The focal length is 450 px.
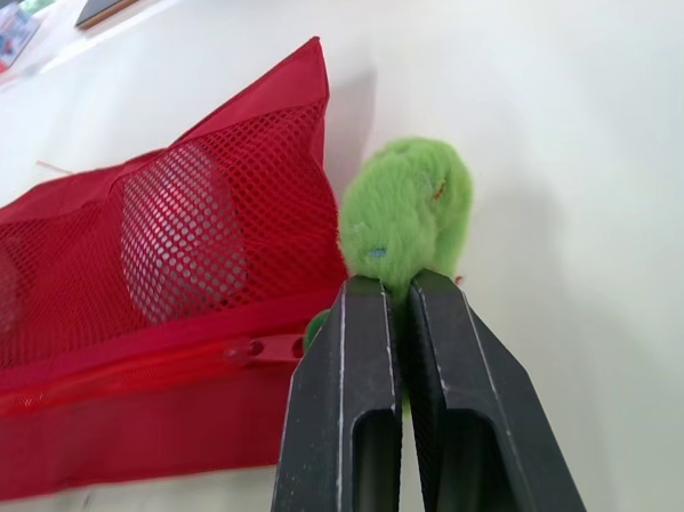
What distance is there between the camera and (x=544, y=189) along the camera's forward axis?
0.139 m

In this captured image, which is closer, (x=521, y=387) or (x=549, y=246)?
(x=521, y=387)

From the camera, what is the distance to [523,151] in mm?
150

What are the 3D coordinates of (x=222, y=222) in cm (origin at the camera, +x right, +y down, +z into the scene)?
(-4.4, -1.2, 16.5)

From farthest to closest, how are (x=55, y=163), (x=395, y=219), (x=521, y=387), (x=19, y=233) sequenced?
(x=55, y=163)
(x=19, y=233)
(x=395, y=219)
(x=521, y=387)

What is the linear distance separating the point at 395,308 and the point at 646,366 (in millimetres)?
68

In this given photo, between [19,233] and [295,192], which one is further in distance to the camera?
[19,233]

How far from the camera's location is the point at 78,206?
0.218m

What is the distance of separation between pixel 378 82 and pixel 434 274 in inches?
5.70

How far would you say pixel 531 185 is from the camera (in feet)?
0.466

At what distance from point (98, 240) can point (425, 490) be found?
182 mm

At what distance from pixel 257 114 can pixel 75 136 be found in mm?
204

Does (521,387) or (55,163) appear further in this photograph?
(55,163)

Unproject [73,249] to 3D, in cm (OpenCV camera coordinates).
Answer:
(-12.2, -0.3, 20.1)

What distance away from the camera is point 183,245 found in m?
0.165

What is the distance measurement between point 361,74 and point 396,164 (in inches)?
5.33

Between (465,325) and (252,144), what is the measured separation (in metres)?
0.132

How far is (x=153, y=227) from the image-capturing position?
17.4 cm

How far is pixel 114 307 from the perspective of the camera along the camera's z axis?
0.559ft

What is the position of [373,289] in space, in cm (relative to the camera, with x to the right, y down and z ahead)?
(0.6, 0.6, 8.0)

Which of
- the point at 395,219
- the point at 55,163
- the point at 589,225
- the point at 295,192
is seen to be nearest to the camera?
the point at 395,219

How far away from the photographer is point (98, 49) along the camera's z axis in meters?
0.392

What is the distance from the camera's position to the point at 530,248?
0.430 ft
